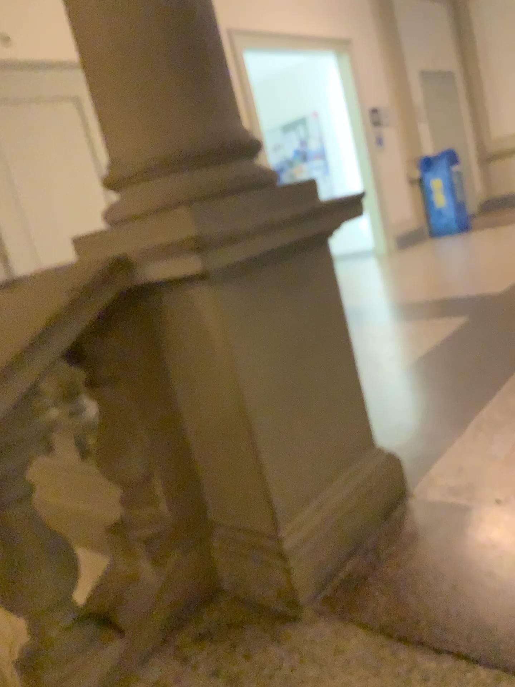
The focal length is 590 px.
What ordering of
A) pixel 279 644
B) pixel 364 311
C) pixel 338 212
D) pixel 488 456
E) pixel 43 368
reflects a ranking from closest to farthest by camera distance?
pixel 43 368
pixel 279 644
pixel 338 212
pixel 488 456
pixel 364 311

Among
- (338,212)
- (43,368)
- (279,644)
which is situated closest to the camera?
(43,368)

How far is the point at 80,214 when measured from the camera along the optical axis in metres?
4.23

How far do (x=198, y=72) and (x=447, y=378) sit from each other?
1773 mm

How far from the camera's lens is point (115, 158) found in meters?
1.38

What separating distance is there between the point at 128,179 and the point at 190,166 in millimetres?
149

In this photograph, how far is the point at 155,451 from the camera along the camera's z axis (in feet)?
4.72

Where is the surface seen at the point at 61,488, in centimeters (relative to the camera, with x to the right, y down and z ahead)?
(-70, 55, 211)

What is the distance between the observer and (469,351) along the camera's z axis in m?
2.88

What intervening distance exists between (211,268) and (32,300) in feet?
1.41

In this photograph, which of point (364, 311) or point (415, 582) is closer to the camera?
point (415, 582)

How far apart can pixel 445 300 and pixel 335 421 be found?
9.06ft

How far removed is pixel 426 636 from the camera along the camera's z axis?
121 centimetres

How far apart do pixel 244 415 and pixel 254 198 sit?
1.67 ft

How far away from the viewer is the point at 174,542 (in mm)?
1463

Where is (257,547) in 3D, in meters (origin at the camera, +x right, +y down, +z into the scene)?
(0.00, 0.51, 1.42)

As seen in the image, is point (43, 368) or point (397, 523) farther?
point (397, 523)

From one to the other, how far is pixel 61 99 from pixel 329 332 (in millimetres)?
3416

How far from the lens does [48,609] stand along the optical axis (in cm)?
125

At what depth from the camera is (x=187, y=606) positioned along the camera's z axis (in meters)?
1.46

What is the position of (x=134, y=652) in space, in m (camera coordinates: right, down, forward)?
(-0.28, 0.72, 1.34)

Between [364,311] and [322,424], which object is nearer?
[322,424]

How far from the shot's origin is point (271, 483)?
4.53ft
